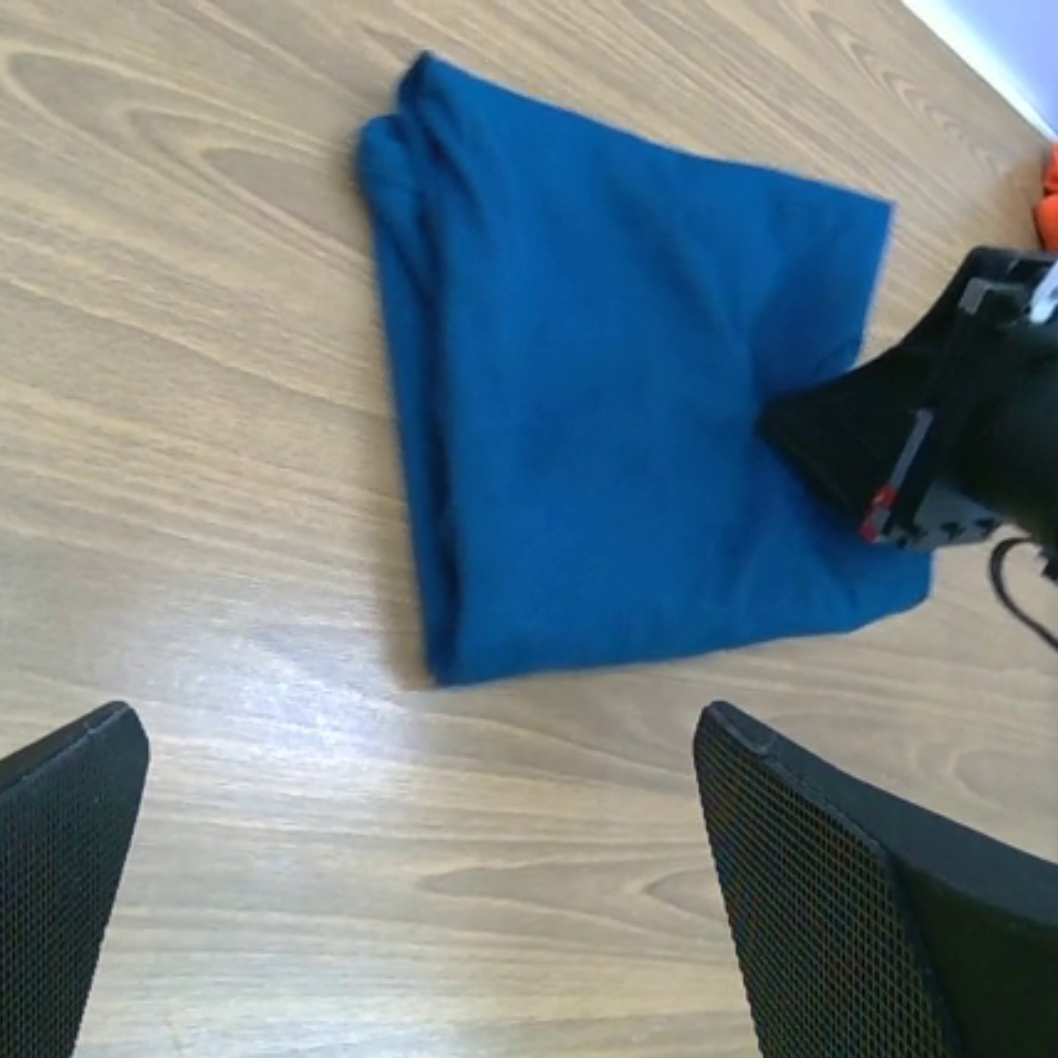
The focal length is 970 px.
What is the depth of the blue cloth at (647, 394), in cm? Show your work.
True size ≈ 20.9 cm
Endpoints: (616, 130), (678, 654)
Size in the image = √((678 - 616)² + (654 - 130)²) = 528 px
Distance = focal length · true size / size in the image = 970 · 20.9 / 528 = 38.4 cm
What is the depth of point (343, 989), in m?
0.29
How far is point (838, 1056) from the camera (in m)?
0.10
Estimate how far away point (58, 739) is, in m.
0.13
